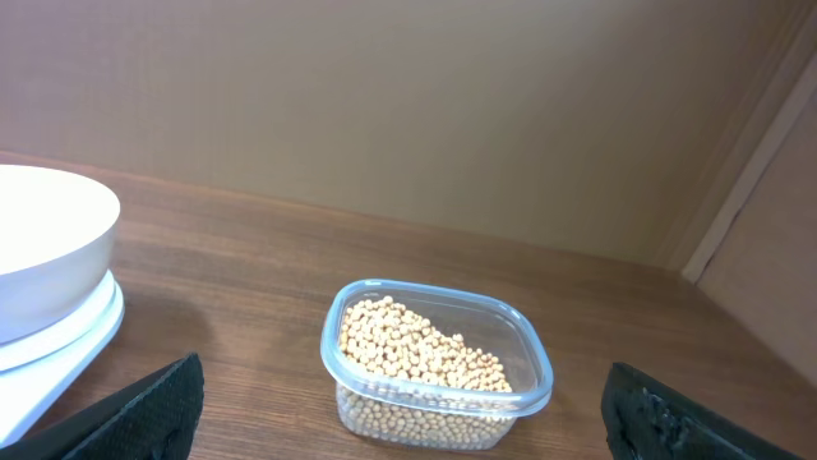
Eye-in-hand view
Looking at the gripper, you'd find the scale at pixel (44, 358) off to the left in this shot.
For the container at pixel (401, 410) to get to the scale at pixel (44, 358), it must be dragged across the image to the left.
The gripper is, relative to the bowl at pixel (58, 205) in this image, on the right.
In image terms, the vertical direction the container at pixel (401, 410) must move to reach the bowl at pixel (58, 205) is up.
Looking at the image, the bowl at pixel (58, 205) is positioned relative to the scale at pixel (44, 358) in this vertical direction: up.
